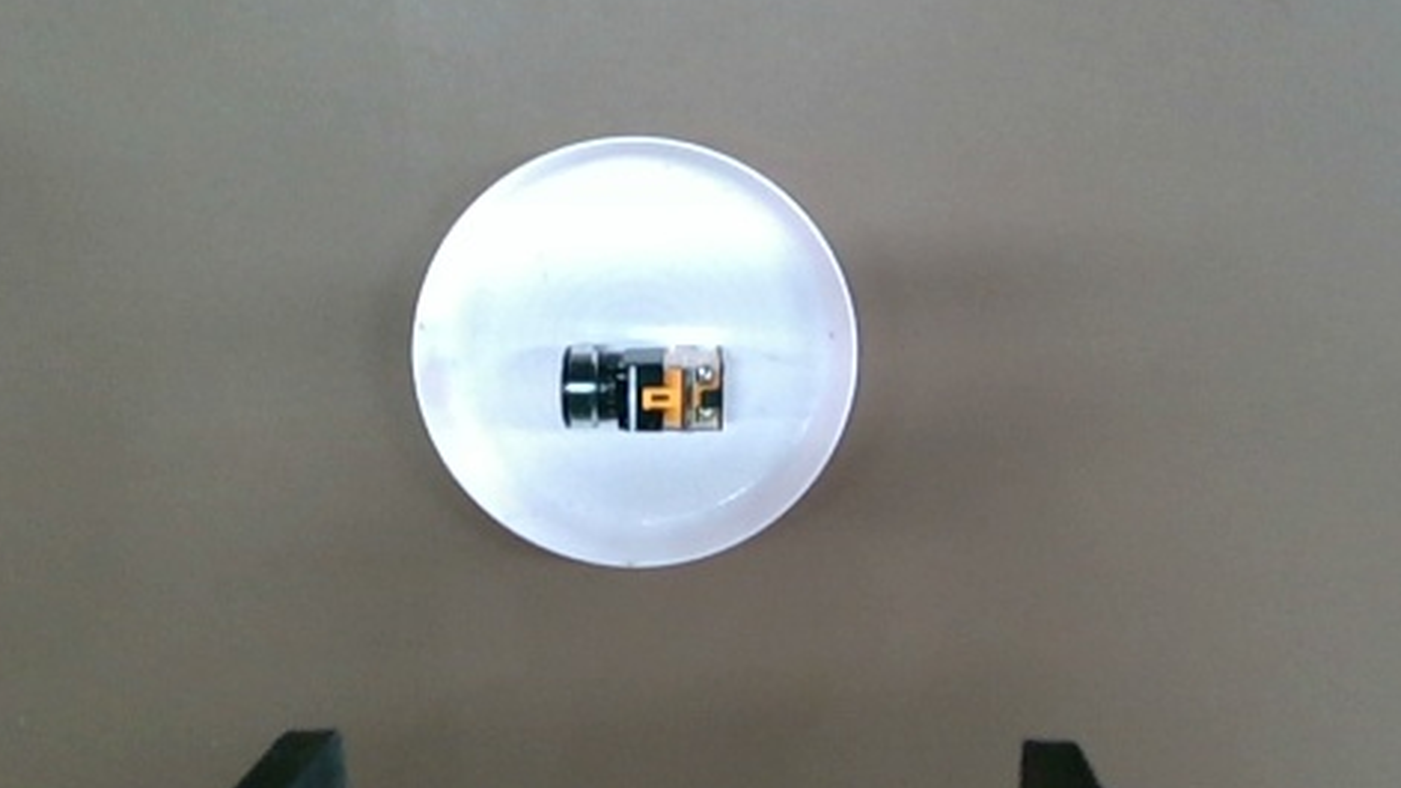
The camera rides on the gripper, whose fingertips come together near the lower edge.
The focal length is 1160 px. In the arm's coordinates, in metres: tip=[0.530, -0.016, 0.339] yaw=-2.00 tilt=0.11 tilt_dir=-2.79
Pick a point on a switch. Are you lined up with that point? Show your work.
Switch: at (643, 391)
Spot straight below the gripper: (673, 336)
Error right in the image: about -0.014 m
Error up in the image: about -0.016 m
Image right, in the arm's axes = (cos(yaw), sin(yaw)) = (cos(-2.00), sin(-2.00)) = (-0.416, -0.909)
Image up, in the arm's axes = (-sin(yaw), cos(yaw)) = (0.909, -0.416)
Move = error right * image right + error up * image up = -0.014 * (-0.416, -0.909) + (-0.016) * (0.909, -0.416) = (-0.009, 0.019) m
Goal = tip + move = (0.530, -0.016) + (-0.009, 0.019) = (0.521, 0.003) m
Length of the move = sqrt((-0.009)^2 + 0.019^2) = 0.021 m
Lined up (within 0.02 m)? 0.021 >= 0.02, so no
